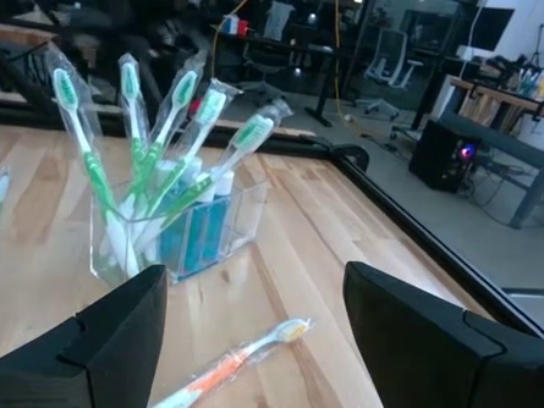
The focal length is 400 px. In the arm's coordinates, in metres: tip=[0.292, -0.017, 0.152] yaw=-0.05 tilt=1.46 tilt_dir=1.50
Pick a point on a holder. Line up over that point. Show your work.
Holder: pixel (205, 235)
Going straight down, the gripper lands: below the picture
Gap right in the picture ≈ -0.012 m
Gap up in the picture ≈ 0.224 m
Picture right, in the arm's axes = (cos(yaw), sin(yaw)) = (cos(-0.05), sin(-0.05)) = (0.999, -0.050)
Picture up, in the arm's axes = (-sin(yaw), cos(yaw)) = (0.050, 0.999)
Move = gap right × picture right + gap up × picture up = -0.012 × (0.999, -0.050) + 0.224 × (0.050, 0.999) = (-0.001, 0.224) m
Target = tip + move = (0.292, -0.017) + (-0.001, 0.224) = (0.291, 0.207) m
Length of the move = √((-0.001)² + 0.224²) = 0.224 m
Lined up before moving (within 0.02 m)? 0.224 ≥ 0.02, so no
